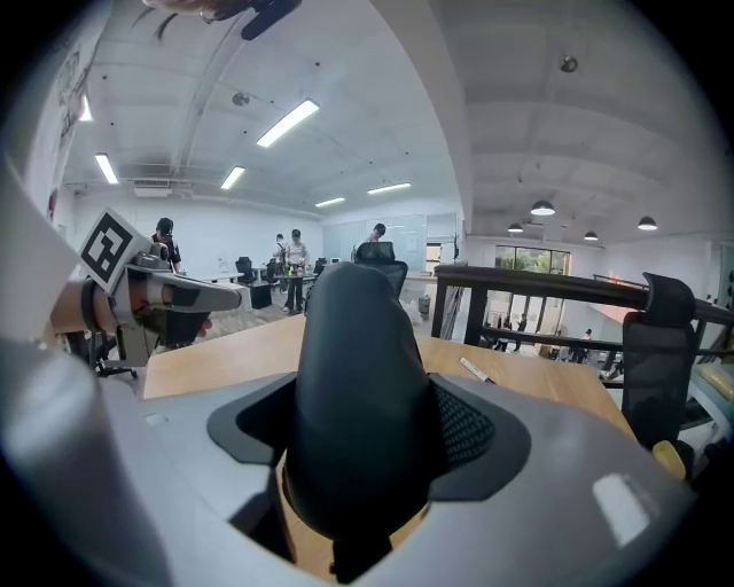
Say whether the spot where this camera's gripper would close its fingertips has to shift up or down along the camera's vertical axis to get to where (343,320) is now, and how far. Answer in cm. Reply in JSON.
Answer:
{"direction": "up", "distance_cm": 3.6}

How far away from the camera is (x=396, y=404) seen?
7.0 cm

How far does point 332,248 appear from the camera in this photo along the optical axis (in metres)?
5.966

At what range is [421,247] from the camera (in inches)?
188.33

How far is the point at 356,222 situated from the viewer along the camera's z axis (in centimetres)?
549.7

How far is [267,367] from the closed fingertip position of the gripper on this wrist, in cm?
43.3

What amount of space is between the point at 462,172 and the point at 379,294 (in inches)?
99.47

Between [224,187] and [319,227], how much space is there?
142.15 inches

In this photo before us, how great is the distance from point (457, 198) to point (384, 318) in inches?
211.41

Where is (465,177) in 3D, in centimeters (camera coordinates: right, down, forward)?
(131.8, -150.5, 186.8)

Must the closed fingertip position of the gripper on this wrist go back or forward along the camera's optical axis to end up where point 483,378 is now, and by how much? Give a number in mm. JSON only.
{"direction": "forward", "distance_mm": 244}

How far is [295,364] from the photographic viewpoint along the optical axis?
17.35 inches

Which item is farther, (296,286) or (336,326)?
(296,286)

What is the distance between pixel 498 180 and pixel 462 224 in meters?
1.462

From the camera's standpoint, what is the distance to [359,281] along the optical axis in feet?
0.374

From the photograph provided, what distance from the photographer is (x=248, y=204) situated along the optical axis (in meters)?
4.180

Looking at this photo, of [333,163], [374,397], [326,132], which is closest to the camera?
[374,397]

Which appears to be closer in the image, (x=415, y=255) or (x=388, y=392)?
(x=388, y=392)

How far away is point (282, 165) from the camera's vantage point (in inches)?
139.97

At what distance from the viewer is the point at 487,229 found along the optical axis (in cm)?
497.7

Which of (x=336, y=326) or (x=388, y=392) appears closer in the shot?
(x=388, y=392)

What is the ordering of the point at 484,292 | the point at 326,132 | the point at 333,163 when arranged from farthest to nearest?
the point at 333,163 > the point at 326,132 > the point at 484,292

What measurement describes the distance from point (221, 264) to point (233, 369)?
5.123 meters

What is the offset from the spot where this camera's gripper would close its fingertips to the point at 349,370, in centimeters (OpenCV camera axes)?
(-0.1, -1.4, -2.8)

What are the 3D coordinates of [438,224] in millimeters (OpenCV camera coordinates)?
(2082, -1892, 4552)

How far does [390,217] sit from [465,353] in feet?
17.100

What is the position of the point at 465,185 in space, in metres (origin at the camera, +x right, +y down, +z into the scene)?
(1.463, -1.552, 2.113)
